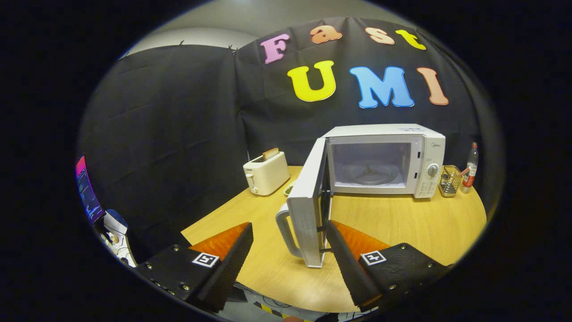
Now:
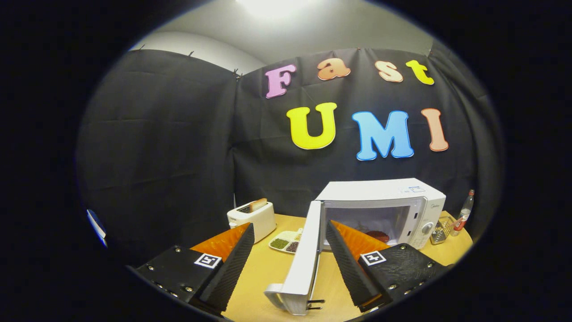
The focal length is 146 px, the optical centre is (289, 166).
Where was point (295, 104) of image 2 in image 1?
[294, 65]
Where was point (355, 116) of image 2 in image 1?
[352, 70]
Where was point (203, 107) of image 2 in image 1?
[206, 80]
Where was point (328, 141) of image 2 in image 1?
[330, 92]
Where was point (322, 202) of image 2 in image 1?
[327, 138]
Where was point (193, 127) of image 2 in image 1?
[200, 100]
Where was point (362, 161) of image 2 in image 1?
[364, 109]
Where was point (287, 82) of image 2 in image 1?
[283, 48]
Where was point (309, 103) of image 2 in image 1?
[307, 62]
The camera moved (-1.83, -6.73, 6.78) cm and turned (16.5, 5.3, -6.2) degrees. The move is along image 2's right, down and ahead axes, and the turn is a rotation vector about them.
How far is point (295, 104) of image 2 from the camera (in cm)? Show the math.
In image 1: (294, 65)
Lens distortion: too large to triangulate
Estimated depth ≈ 87.7 cm
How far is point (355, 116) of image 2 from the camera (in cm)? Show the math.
In image 1: (352, 70)
Lens distortion: too large to triangulate
Estimated depth ≈ 73.1 cm
